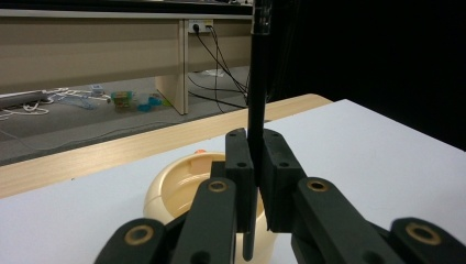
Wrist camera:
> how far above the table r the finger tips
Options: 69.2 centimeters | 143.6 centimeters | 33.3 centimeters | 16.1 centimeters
16.1 centimeters
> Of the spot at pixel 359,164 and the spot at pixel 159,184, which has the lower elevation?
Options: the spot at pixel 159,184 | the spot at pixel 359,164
the spot at pixel 359,164
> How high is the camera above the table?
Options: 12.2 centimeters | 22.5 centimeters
22.5 centimeters
